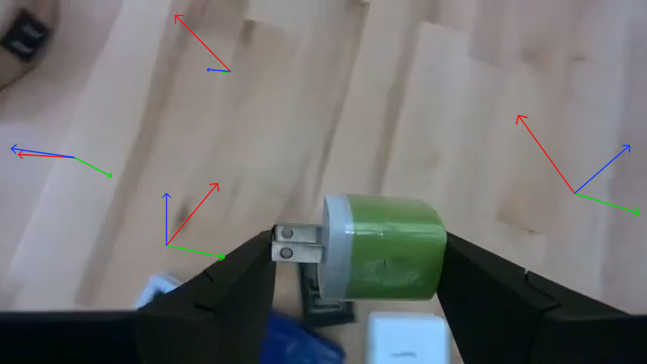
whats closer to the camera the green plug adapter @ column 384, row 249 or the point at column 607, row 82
The green plug adapter @ column 384, row 249.
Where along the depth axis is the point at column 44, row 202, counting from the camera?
20.9 cm.
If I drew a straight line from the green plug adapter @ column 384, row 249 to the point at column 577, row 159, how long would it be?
24.8 cm.
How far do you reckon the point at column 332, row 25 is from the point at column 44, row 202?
23.2 cm.
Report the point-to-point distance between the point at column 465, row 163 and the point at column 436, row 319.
11.3 cm.
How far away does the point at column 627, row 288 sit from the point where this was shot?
23.8 cm.
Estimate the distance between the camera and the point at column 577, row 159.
25.2 cm.
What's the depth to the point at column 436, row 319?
19.8 cm.
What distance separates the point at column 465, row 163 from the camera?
24.2 cm.
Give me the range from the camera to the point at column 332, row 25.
25.0 cm.
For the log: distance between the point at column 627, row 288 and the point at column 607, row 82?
16.3 cm.
